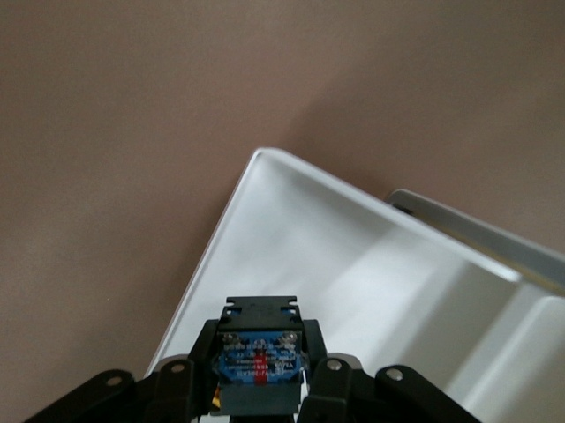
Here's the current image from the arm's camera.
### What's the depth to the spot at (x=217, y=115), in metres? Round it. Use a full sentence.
Along the camera's viewing axis, the spot at (x=217, y=115) is 0.25 m out.

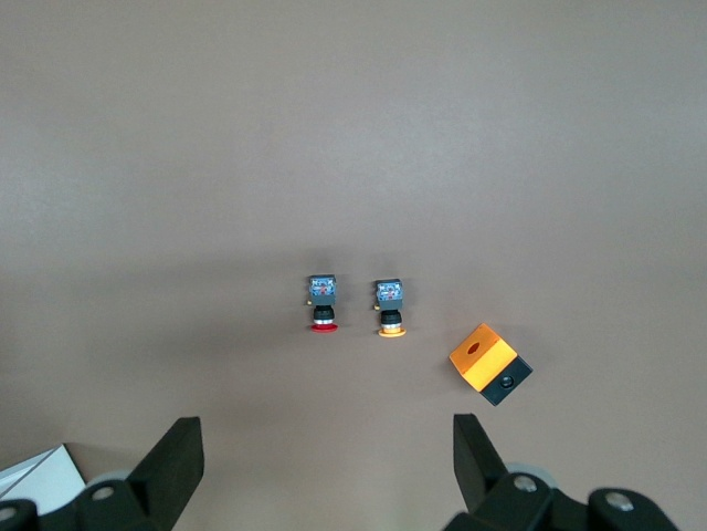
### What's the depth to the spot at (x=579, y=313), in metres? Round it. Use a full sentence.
Along the camera's viewing axis, the spot at (x=579, y=313) is 0.62 m out.

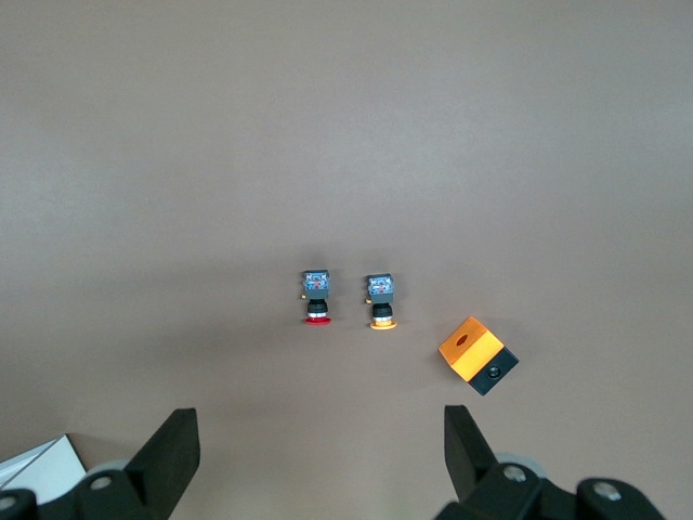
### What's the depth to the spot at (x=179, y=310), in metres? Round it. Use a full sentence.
Along the camera's viewing axis, the spot at (x=179, y=310) is 0.62 m out.

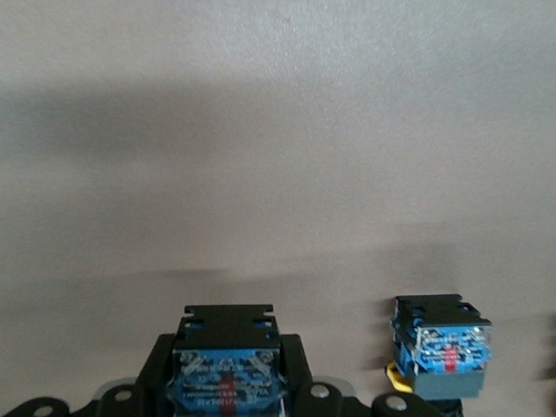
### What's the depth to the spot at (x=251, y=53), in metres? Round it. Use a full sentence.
Along the camera's viewing axis, the spot at (x=251, y=53) is 0.17 m out.

